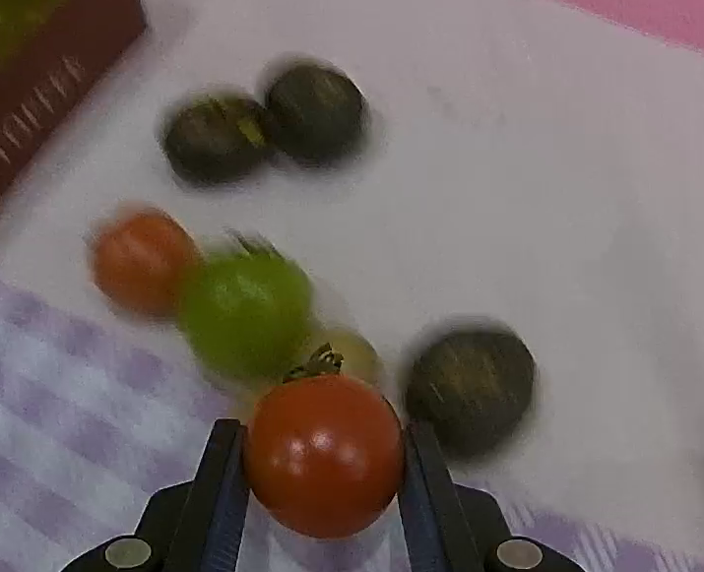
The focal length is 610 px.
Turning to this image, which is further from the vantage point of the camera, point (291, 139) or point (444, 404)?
point (291, 139)

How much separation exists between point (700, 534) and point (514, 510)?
58 mm

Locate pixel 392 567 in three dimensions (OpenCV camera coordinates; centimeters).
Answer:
(1.1, 7.3, 14.5)

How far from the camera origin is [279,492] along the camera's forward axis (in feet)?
0.350

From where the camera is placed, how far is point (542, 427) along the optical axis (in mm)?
164

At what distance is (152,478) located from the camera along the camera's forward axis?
157 millimetres

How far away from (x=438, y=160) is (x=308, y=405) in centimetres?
13.4

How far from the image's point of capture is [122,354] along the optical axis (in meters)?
0.178

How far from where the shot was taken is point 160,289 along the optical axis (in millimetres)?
173

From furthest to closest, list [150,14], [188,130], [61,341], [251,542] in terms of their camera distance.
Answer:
[150,14] → [188,130] → [61,341] → [251,542]

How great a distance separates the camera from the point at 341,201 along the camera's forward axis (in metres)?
0.210

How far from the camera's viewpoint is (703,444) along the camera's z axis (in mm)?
157

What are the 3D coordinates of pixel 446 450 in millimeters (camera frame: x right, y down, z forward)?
(24, 42, 151)

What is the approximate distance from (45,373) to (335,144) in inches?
4.89

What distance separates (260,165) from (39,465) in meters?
0.129

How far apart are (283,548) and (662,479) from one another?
108mm

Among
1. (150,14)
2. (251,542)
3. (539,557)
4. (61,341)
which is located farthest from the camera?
(150,14)

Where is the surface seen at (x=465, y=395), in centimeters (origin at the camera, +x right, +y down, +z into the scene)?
(2.8, 2.7, 14.9)

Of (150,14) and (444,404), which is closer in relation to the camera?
(444,404)

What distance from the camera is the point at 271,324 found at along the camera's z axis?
0.509ft

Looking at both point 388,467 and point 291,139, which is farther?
point 291,139

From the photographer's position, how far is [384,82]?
244 millimetres

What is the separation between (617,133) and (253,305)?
0.166 meters
